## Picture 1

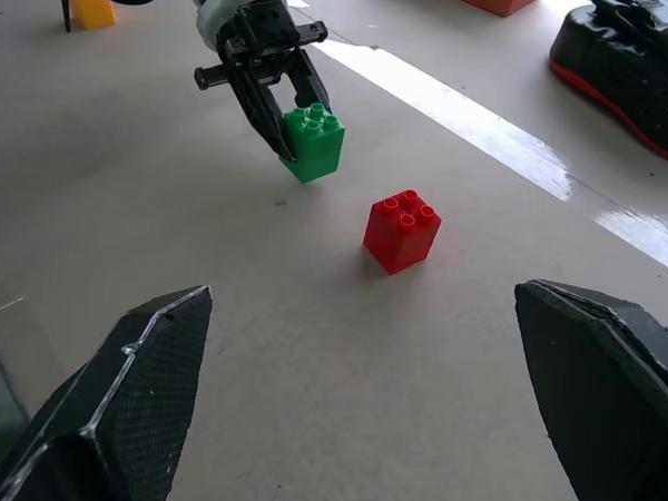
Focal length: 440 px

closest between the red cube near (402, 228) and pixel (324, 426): pixel (324, 426)
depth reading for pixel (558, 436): 8.1 centimetres
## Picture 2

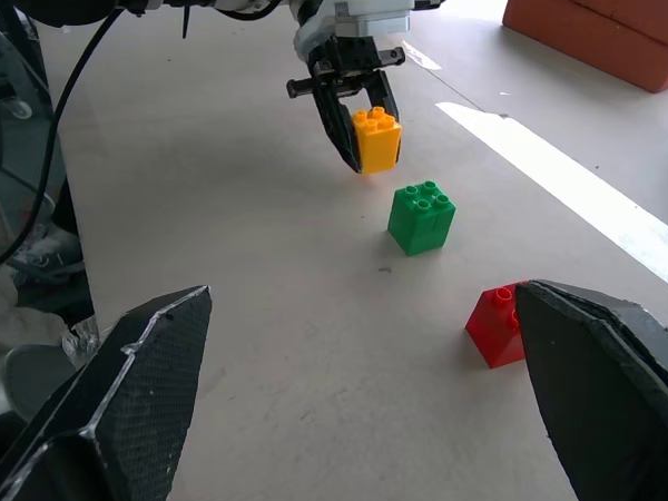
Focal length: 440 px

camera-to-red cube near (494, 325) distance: 24.0 centimetres
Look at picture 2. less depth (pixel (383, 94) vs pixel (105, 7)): pixel (105, 7)
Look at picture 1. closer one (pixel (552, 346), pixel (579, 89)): pixel (552, 346)
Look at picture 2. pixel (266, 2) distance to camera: 35.1 centimetres
